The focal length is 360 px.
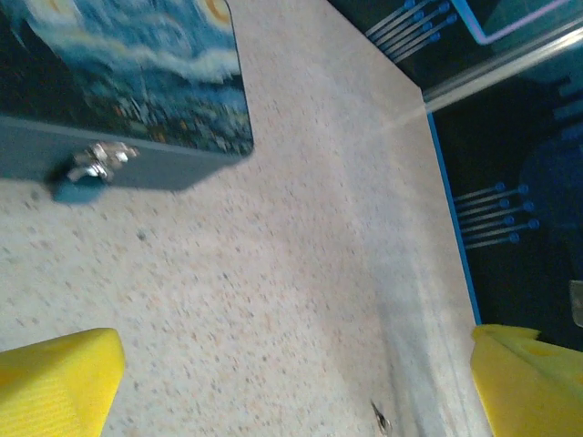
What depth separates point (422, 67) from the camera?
772 mm

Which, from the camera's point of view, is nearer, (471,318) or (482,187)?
(471,318)

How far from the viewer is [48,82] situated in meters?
0.149

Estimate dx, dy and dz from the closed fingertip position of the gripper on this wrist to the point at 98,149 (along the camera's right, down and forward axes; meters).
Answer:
(-0.094, -0.067, 0.077)

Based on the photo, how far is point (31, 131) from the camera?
0.480ft

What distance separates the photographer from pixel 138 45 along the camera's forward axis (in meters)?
0.186

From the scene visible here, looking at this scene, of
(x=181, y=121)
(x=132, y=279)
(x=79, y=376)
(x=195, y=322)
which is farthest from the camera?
(x=195, y=322)

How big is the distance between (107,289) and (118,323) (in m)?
0.021

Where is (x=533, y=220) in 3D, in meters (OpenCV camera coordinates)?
(0.476, 0.005, 0.691)

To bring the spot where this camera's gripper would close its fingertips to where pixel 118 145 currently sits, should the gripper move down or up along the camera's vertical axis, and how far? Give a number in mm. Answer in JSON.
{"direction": "up", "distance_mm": 69}

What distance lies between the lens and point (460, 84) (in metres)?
0.801

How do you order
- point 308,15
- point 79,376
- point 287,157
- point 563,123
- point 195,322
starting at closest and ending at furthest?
point 79,376 → point 195,322 → point 287,157 → point 308,15 → point 563,123

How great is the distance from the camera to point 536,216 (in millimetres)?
688

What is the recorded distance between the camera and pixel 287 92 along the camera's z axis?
1.357ft

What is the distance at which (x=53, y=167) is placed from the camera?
0.185 metres

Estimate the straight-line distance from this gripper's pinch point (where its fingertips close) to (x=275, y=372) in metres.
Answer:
0.218

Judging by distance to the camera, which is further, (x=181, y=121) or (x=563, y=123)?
(x=563, y=123)

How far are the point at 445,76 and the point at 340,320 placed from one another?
682mm

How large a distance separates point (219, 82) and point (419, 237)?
45.4 cm

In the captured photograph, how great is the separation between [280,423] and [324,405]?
5.7 cm

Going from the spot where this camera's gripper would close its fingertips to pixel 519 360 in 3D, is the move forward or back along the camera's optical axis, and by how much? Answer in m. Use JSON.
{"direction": "back", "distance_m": 0.018}

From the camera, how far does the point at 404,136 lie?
659 mm

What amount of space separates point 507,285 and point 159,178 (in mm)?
719

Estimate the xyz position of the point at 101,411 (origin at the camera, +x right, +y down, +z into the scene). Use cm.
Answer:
(-4.6, 4.7, 8.5)

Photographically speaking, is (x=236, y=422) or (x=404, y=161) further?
(x=404, y=161)

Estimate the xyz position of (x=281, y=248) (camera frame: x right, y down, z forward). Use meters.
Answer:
(-0.009, 0.028, 0.335)

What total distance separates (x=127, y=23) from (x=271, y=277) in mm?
214
